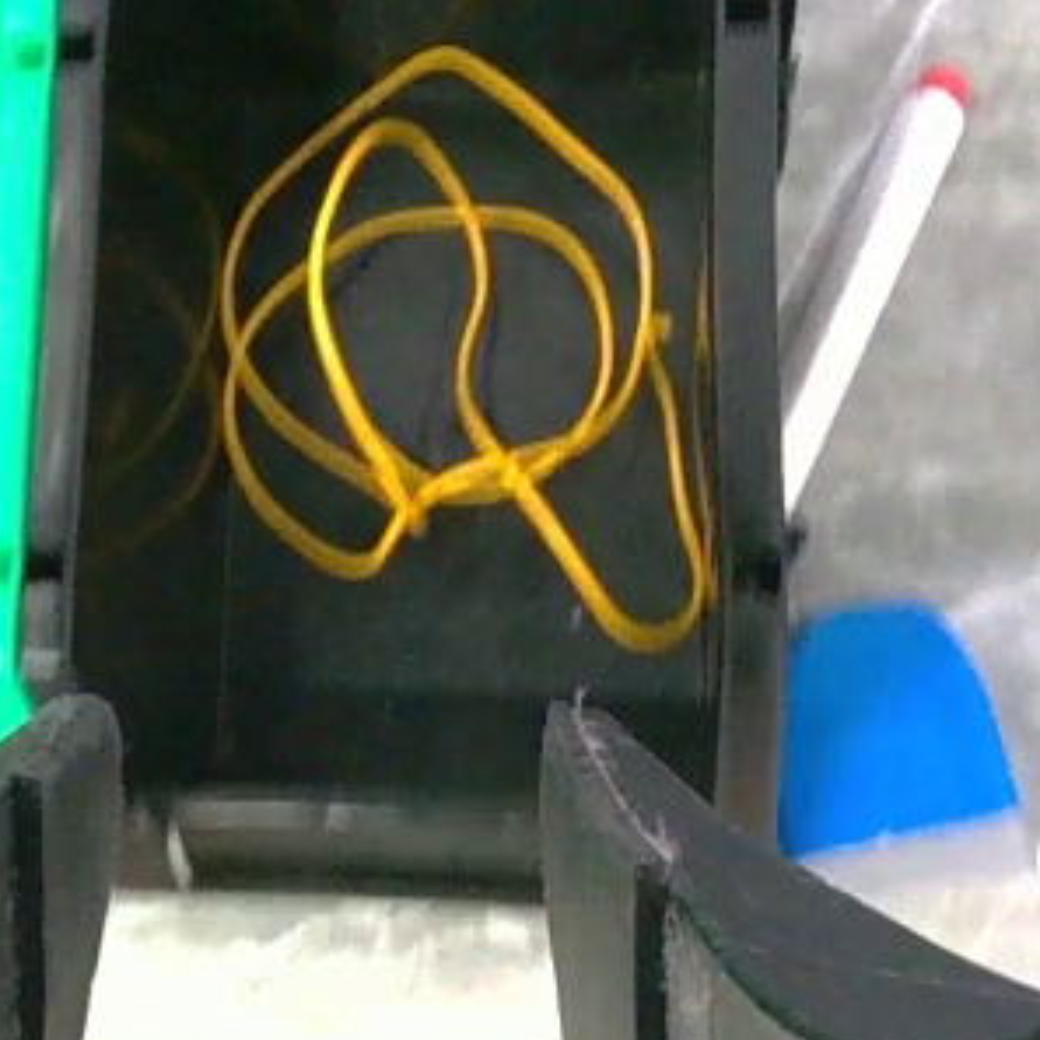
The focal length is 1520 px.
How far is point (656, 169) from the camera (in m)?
0.307
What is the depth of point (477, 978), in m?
0.301
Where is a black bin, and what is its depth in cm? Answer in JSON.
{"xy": [330, 698], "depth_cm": 31.0}
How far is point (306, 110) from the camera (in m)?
0.317
